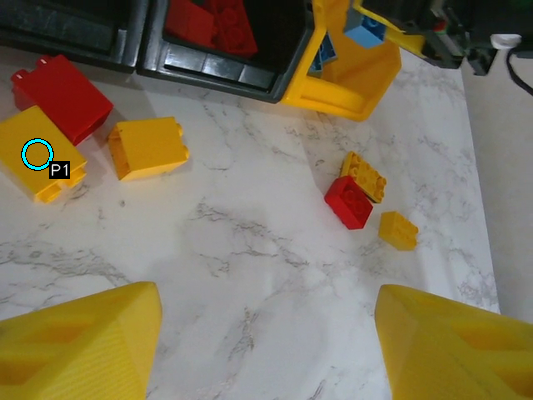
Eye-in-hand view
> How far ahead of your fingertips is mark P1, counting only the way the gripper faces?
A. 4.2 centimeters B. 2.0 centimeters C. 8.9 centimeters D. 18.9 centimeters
C
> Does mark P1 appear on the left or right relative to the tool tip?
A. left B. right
A
